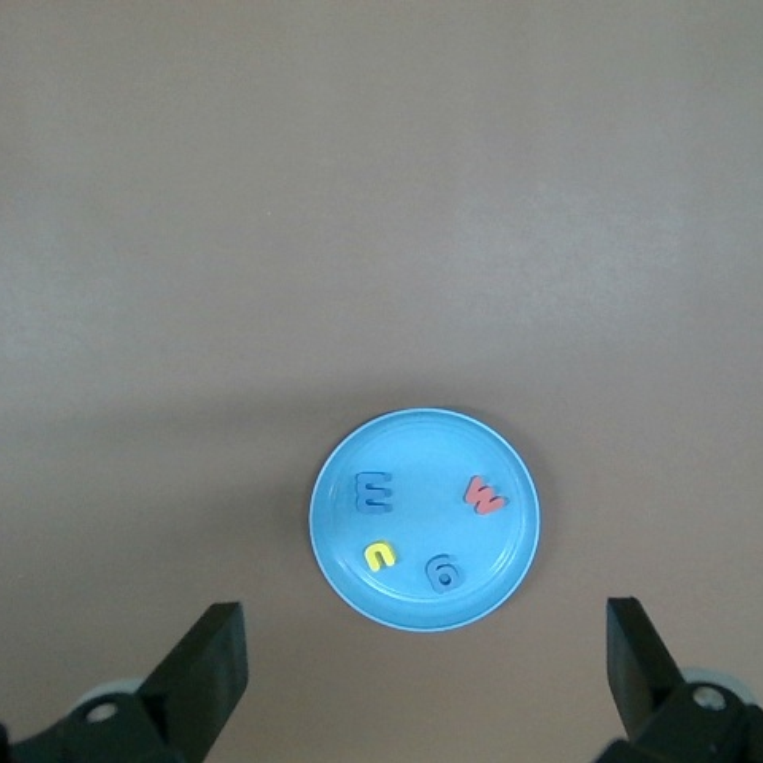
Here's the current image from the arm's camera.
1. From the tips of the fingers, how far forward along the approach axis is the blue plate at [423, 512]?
0.374 metres from the fingertips.
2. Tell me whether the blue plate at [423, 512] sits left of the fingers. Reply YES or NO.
YES
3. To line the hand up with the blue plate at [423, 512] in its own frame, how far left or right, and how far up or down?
Go 0.025 metres to the left and 0.098 metres down.
